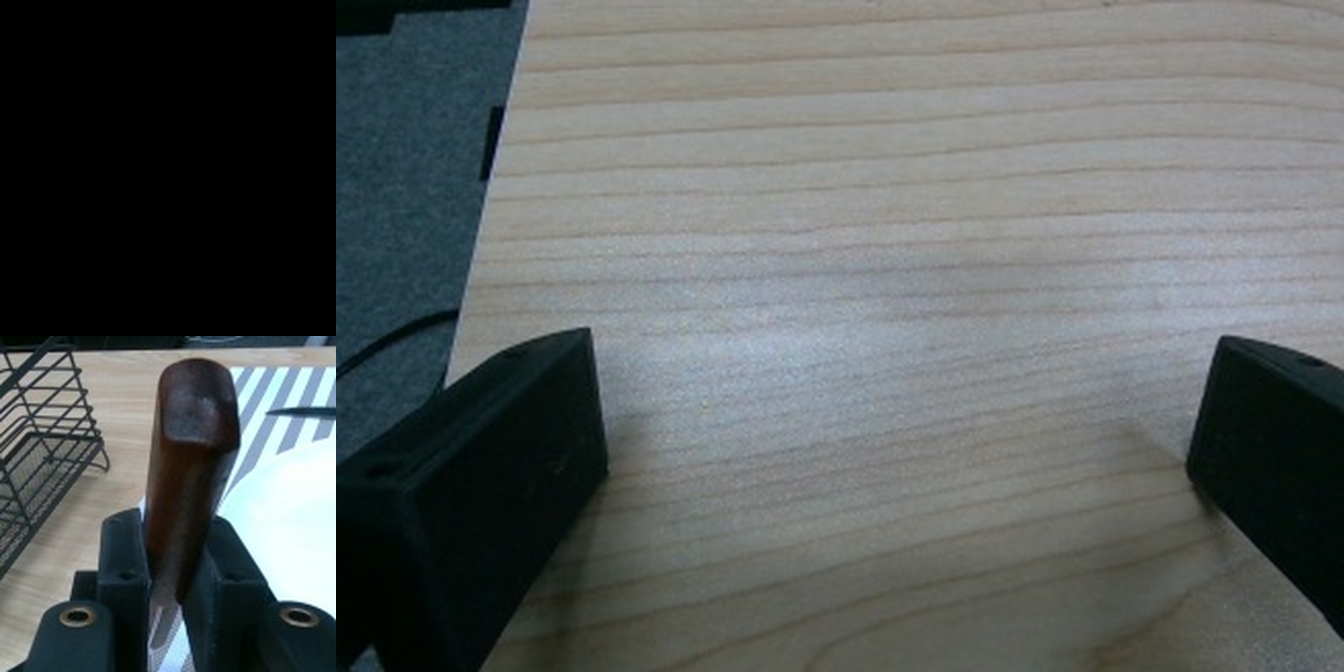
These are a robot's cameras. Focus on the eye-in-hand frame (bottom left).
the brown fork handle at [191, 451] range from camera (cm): 6.6
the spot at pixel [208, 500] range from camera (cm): 7.5
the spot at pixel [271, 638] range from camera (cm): 6.9
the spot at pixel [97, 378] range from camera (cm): 53.5
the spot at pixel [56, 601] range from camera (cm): 28.7
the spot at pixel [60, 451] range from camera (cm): 41.0
